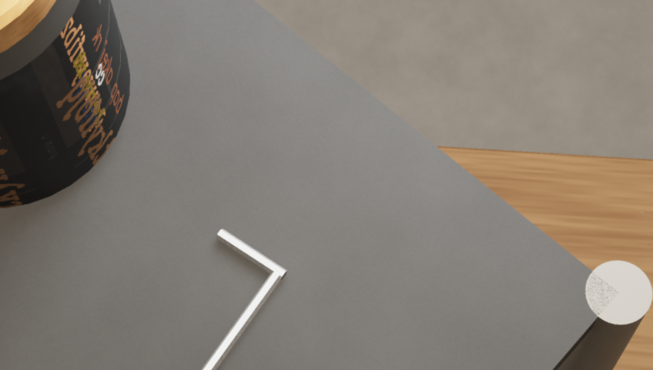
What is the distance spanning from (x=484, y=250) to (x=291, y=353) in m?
0.068

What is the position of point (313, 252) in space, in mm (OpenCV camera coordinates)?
(-4, 21, 512)

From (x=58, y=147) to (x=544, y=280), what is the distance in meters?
0.152

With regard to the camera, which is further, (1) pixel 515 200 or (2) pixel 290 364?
(1) pixel 515 200

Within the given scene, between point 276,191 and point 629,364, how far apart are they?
506mm

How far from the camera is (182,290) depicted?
0.508m

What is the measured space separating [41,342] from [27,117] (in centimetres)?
7.9

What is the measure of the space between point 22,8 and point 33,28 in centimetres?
1.1

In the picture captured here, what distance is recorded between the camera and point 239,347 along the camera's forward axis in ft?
1.644

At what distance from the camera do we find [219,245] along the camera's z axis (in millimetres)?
513

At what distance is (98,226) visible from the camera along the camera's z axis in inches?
20.30

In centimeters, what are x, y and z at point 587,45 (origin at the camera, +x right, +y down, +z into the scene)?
(32.0, -17.1, 203.0)

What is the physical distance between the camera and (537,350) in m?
0.500

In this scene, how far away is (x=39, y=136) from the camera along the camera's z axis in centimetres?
47.3

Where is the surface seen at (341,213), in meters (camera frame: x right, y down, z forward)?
(0.005, 0.009, 0.516)

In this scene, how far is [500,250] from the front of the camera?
511mm

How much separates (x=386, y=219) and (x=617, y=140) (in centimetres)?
150.7

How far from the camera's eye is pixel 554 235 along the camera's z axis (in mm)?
1004

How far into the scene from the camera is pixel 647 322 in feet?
3.228

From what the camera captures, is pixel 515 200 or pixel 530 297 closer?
pixel 530 297

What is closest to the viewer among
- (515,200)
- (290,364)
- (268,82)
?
(290,364)

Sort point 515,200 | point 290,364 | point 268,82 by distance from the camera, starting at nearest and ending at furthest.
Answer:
point 290,364
point 268,82
point 515,200
